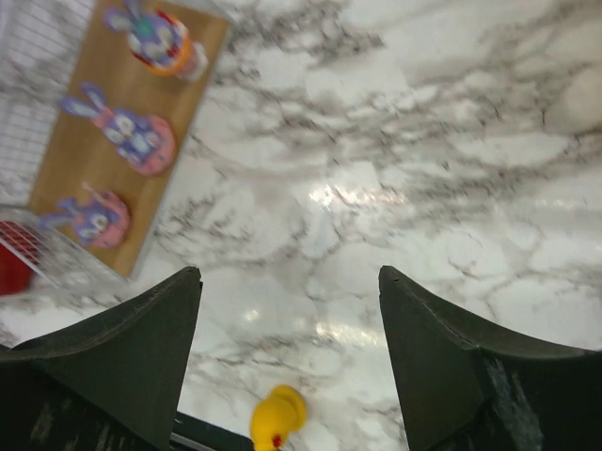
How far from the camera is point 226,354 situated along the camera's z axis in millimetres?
368

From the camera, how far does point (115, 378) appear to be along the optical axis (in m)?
0.081

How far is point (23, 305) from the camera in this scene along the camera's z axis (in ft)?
1.571

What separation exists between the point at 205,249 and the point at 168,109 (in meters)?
0.152

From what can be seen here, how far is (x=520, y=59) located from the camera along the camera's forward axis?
28.1cm

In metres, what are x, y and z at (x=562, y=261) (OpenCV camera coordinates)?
(0.190, 0.025, 0.268)

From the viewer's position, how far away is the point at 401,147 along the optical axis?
0.312 metres

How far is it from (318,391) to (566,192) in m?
0.259

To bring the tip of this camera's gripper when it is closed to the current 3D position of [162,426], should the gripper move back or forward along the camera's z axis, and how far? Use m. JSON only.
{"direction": "back", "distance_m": 0.041}

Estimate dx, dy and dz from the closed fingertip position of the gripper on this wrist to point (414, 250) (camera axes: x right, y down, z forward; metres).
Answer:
(0.098, -0.001, 0.157)

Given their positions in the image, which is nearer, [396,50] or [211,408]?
[396,50]

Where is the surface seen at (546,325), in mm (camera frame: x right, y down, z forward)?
(180, 73, 271)

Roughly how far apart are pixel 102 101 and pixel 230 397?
1.021 ft

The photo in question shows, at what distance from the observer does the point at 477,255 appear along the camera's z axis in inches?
11.37

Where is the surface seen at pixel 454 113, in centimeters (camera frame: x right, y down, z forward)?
(12.3, -9.3, 29.8)

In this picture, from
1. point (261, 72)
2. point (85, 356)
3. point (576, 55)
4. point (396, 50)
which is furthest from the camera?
point (261, 72)

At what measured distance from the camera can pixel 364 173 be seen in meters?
0.323

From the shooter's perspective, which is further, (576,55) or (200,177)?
(200,177)

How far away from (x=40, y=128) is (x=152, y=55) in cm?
26.2

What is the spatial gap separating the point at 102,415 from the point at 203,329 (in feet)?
1.032

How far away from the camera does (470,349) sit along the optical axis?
6.9 centimetres

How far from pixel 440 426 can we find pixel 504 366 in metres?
0.036

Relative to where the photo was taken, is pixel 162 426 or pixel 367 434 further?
pixel 367 434

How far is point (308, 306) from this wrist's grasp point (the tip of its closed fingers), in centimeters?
19.6

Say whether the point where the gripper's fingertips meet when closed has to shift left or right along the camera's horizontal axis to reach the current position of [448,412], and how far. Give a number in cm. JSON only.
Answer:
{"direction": "right", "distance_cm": 3.8}

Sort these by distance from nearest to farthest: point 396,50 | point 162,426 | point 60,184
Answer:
point 162,426, point 396,50, point 60,184

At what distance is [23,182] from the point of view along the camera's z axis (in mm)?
484
